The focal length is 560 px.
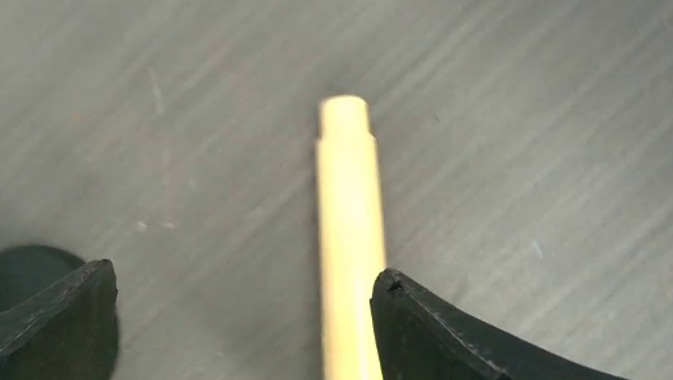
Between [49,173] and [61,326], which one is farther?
[49,173]

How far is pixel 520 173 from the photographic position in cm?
31.1

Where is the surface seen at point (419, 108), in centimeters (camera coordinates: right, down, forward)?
(4.4, -4.4, 31.8)

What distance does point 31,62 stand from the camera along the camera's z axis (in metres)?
0.332

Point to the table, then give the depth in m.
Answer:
(554, 154), 0.312 m

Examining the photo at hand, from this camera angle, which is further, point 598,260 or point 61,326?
point 598,260

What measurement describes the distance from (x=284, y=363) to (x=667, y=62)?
9.95 inches

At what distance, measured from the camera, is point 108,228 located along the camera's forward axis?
31.3 cm

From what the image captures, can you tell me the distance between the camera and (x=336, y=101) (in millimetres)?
299

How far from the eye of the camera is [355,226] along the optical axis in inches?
11.22

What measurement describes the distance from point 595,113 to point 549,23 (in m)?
0.054

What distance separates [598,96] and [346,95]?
0.130m

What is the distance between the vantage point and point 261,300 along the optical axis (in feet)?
0.997

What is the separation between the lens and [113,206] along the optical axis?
315 mm

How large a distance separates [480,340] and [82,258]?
275mm

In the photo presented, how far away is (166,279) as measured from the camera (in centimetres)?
30.7

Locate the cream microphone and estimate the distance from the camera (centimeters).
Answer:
[353,310], 28.0 centimeters

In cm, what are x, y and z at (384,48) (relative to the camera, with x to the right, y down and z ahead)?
(2.5, -7.9, 32.5)

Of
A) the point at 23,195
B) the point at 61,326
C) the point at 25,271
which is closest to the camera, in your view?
the point at 61,326
